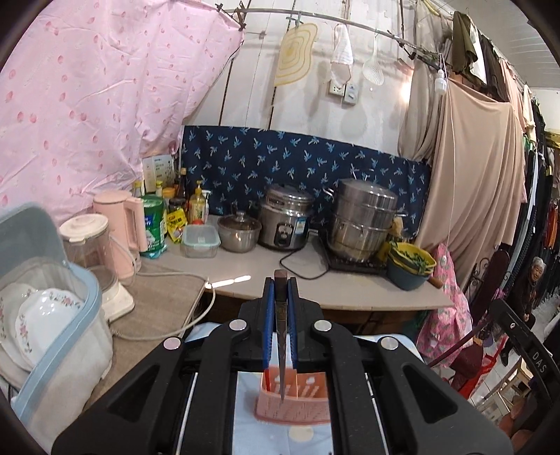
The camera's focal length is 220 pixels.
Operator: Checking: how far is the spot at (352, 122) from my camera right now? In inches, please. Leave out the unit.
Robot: 43.5
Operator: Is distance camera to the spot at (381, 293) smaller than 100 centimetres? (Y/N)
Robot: Y
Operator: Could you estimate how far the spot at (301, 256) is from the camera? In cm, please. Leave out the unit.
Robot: 94.9
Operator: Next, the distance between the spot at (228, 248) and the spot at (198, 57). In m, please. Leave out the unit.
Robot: 0.925
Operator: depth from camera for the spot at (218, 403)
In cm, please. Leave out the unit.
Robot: 3.9
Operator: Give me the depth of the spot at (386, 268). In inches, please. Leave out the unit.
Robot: 34.7
